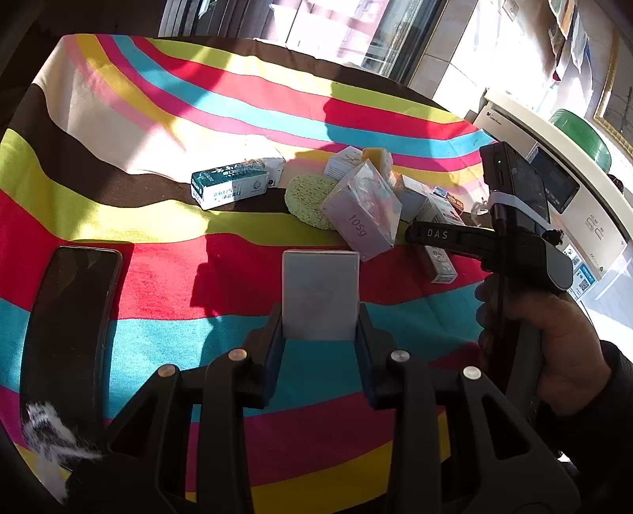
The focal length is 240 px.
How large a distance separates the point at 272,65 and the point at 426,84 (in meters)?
0.404

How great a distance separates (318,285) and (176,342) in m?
0.088

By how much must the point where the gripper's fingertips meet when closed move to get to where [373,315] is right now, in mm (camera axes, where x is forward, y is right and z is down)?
(35, 39, 11)

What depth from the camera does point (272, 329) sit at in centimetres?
9.6

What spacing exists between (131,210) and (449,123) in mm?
682

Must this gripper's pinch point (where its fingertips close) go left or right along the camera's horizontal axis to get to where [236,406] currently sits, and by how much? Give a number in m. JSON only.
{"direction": "left", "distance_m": 0.023}

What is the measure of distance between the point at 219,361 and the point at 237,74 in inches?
17.34

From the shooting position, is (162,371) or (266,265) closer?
(162,371)

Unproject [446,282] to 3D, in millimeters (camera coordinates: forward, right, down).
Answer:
(225, 131, 33)

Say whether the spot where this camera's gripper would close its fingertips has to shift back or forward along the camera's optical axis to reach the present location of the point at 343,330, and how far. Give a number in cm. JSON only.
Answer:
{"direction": "back", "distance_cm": 2.6}

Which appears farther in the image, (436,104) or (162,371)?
(436,104)

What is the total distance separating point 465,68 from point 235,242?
70.0 cm

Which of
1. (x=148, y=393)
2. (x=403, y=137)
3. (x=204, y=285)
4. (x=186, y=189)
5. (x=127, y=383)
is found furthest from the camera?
(x=403, y=137)

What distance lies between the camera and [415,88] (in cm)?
51.5

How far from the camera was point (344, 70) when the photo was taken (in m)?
0.396

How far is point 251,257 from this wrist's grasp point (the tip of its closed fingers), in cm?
7.0

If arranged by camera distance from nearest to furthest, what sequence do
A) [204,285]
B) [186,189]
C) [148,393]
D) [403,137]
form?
[148,393], [204,285], [186,189], [403,137]

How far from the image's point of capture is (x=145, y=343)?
10.5 centimetres

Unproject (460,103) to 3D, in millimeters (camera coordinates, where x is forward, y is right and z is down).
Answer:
(519, 406, -420)

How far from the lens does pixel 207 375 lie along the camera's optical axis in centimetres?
6.5

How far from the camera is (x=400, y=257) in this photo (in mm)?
228

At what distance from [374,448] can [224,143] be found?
341mm

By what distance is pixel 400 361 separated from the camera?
73mm

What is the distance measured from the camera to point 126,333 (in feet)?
0.339

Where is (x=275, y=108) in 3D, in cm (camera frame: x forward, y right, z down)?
(36.8, -7.4, -24.6)

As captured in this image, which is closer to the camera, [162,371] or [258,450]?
[162,371]

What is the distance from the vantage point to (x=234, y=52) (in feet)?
1.021
